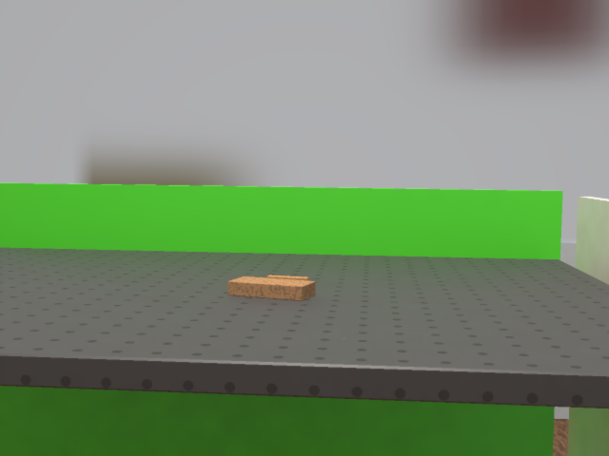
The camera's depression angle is 5 deg.
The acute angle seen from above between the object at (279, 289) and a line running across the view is 21 deg.
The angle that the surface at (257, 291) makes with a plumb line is 0 deg.
